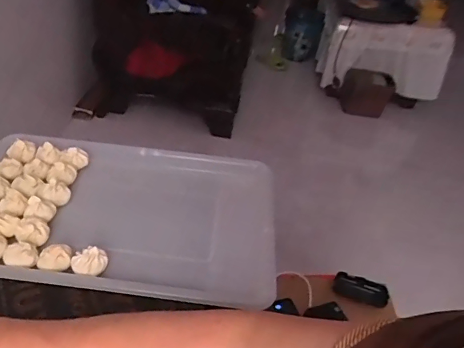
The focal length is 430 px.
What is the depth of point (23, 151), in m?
0.566
